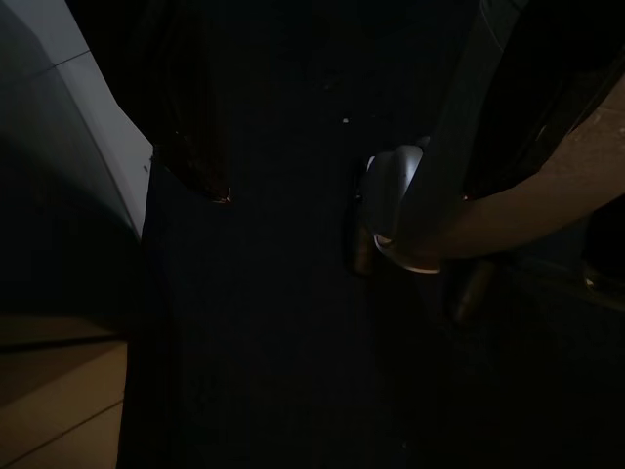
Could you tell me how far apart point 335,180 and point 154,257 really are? 322mm.
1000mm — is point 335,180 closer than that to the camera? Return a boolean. True
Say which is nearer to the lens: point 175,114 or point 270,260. Point 175,114.
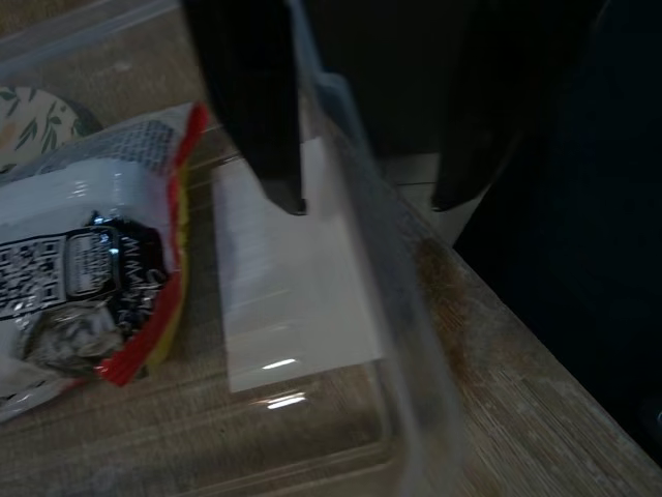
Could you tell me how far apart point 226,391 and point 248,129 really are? 96mm.
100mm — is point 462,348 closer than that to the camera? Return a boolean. False
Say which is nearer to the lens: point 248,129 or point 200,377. Point 248,129.
